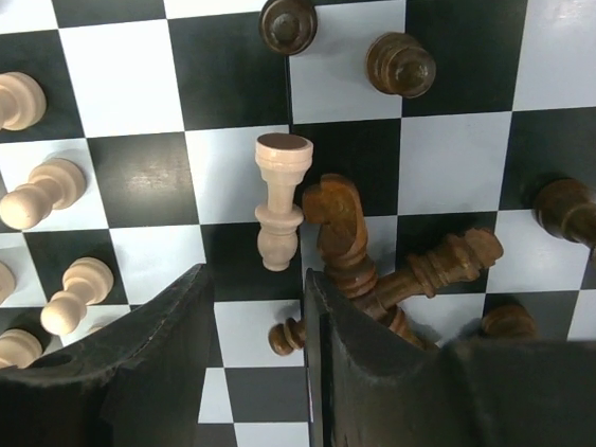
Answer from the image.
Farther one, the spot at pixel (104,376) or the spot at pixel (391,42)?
The spot at pixel (391,42)

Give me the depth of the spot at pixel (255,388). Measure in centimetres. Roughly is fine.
18 centimetres

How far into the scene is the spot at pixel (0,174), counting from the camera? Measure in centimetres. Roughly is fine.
14 centimetres

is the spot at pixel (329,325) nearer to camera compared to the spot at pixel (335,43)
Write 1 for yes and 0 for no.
1

